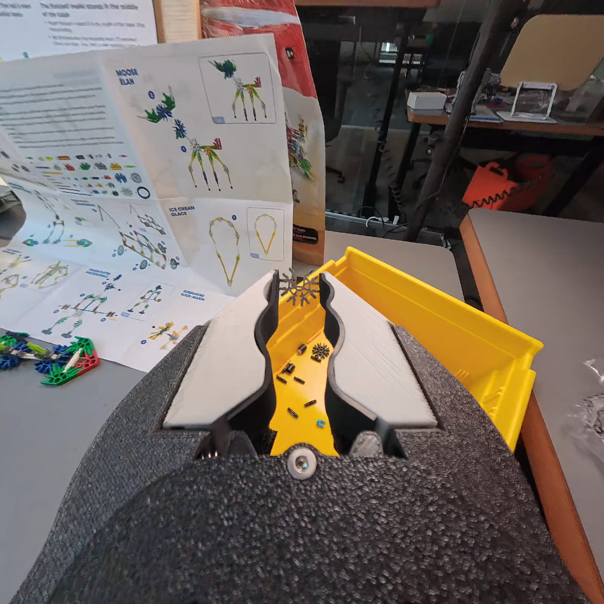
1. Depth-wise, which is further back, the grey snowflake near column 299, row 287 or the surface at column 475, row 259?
The surface at column 475, row 259
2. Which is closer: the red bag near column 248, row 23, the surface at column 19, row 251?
The red bag near column 248, row 23
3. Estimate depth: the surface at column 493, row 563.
About 4.0 cm
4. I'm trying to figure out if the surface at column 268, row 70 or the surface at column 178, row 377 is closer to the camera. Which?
The surface at column 178, row 377
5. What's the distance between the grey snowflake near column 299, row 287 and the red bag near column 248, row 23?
About 26.7 cm
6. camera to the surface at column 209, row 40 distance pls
About 22.3 cm
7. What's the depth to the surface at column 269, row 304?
About 10.7 cm
